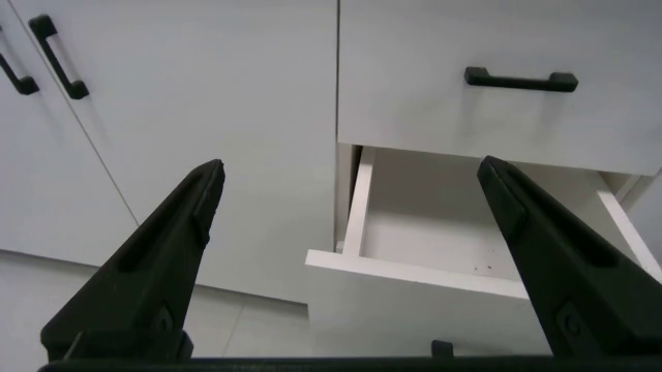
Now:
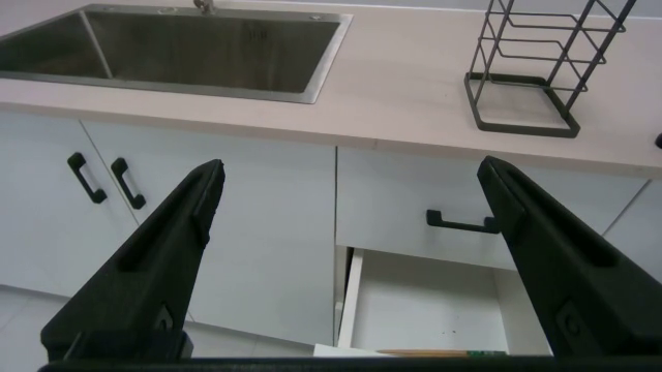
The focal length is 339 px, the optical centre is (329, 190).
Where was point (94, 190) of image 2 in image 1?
[20, 78]
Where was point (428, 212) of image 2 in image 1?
[468, 71]
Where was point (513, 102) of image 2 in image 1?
out of view
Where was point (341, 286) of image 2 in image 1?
[344, 215]
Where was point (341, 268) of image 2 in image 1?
[345, 182]
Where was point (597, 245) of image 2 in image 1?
on the gripper
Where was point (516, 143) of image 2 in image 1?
out of view
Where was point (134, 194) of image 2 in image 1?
[72, 79]
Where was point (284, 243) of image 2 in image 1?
[271, 145]
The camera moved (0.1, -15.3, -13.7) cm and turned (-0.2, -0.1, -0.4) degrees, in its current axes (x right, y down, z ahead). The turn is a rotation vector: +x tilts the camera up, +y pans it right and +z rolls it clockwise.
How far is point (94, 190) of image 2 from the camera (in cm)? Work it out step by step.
Match in image 1: (20, 78)
Lens distortion: small
With the camera's turn undone = (20, 78) rotated by (0.2, 0.1, 0.4) degrees = (22, 75)
Disparity in y = 75 - 190 = -115 px
Pixels from centre = 75 - 190 = -115 px
Depth = (focal length × move down - pixels from centre × move ahead) / disparity = (339 × (-15.3) - (-115) × (-13.7)) / (-115) = (-5186.7 - 1575.5) / (-115) = -6762.2 / (-115) = 58.8 cm
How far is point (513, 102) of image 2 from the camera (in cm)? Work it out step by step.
Match in image 1: out of view, so can't triangulate
Depth by eye ≈ 45.5 cm
